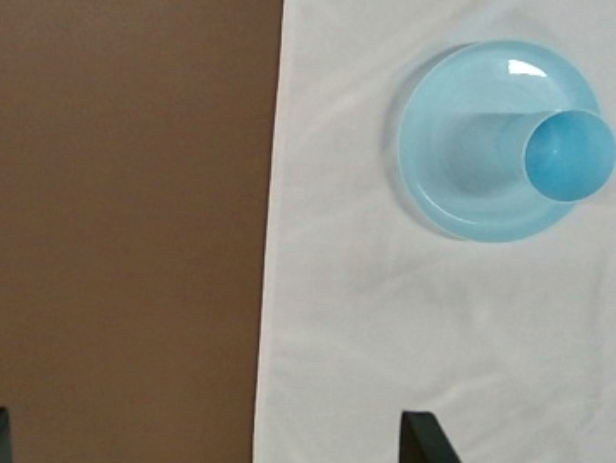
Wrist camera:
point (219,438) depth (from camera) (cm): 69
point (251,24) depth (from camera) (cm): 59
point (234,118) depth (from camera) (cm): 61
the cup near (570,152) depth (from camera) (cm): 57
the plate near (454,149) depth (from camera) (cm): 62
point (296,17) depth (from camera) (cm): 59
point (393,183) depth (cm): 63
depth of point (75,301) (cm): 64
